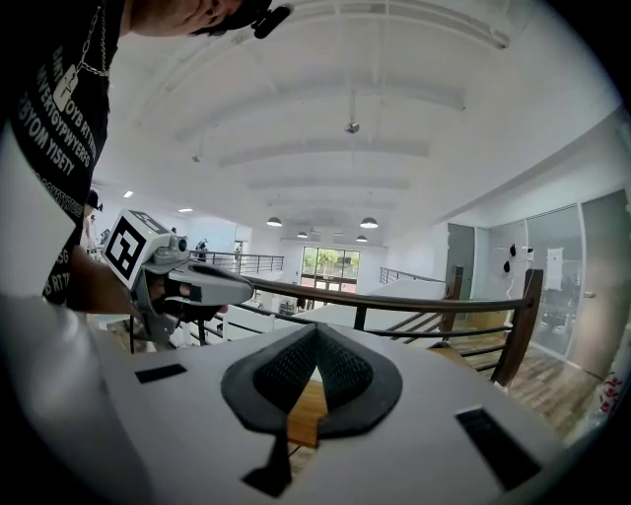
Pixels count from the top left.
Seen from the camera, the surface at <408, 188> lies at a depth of 4.12 m.
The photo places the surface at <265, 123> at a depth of 2.51 m.
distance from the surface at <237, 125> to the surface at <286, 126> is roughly 1.11 m
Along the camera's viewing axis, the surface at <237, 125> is 2.47 m out.
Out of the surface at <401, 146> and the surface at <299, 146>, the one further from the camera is the surface at <299, 146>.
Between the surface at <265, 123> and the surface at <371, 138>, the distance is 2.32 m.
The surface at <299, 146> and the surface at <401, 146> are 2.48 m apart.
